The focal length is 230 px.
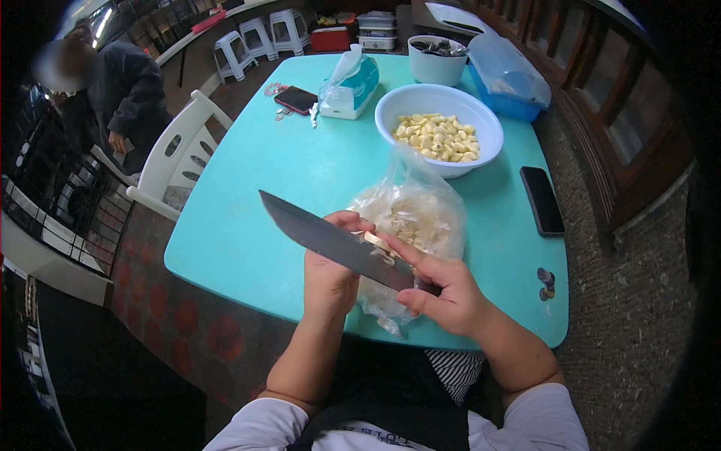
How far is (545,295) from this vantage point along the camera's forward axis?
11.75 inches

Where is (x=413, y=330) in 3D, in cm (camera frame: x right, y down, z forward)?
(9.2, 15.0, 32.1)

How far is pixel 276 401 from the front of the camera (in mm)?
233

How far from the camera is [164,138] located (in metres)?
0.486

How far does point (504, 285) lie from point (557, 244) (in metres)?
0.171

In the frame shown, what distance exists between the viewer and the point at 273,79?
659mm

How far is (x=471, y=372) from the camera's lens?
35.6 centimetres

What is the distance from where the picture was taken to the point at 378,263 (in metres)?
0.205

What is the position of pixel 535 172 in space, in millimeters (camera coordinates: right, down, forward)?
(426, -138, 399)

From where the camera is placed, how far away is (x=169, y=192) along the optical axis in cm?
83.3

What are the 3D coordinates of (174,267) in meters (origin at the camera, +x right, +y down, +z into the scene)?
(-0.402, 0.080, 0.401)

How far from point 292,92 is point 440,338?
73.9 cm

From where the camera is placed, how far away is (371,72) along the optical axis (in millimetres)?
516

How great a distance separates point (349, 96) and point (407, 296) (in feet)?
1.515

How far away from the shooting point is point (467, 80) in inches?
21.69
